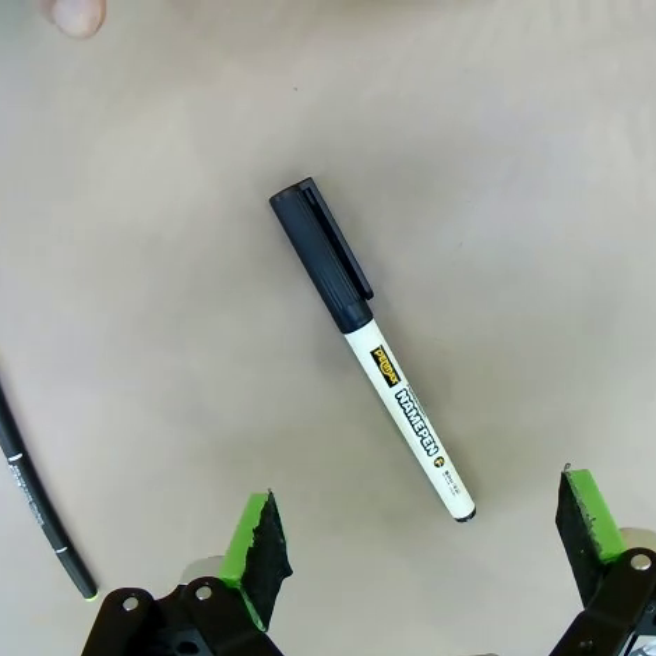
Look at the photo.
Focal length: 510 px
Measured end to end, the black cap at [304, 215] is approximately 51 millimetres.
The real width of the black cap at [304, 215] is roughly 15 millimetres.
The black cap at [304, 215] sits 154 millimetres from the camera.
